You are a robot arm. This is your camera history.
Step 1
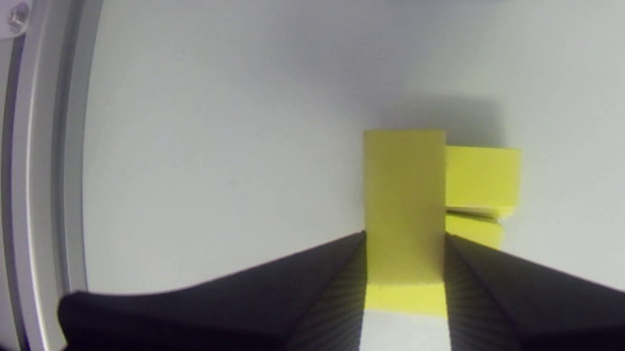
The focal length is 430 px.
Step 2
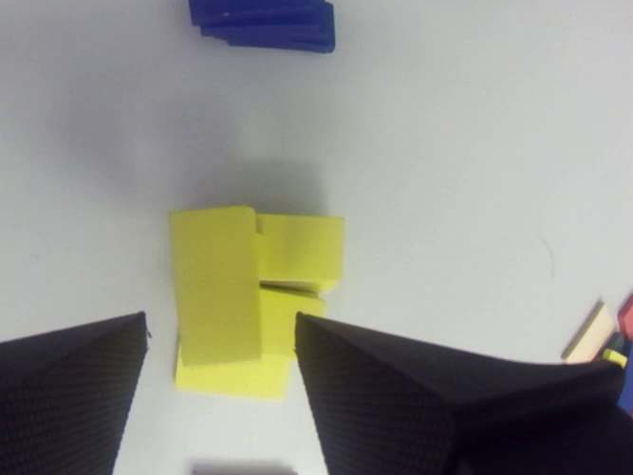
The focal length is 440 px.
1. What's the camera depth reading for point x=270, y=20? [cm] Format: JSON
{"result_cm": 13.3}
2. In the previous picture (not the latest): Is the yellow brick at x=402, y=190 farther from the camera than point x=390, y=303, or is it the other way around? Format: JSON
{"result": "point x=390, y=303"}
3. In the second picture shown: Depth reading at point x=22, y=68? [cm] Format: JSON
{"result_cm": 13.7}
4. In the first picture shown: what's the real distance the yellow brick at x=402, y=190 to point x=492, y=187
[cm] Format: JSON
{"result_cm": 3.1}
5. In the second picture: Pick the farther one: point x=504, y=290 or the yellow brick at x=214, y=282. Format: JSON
{"result": "point x=504, y=290"}
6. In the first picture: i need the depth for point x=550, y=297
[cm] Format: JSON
{"result_cm": 6.5}
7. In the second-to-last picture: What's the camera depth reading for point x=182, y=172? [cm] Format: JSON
{"result_cm": 18.7}
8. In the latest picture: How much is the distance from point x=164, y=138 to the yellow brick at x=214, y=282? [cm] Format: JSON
{"result_cm": 6.7}
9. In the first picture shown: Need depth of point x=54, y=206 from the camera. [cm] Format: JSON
{"result_cm": 18.1}
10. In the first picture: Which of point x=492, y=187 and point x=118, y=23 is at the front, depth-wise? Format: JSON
{"result": "point x=492, y=187"}
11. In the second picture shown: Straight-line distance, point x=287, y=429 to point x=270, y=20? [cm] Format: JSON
{"result_cm": 15.3}
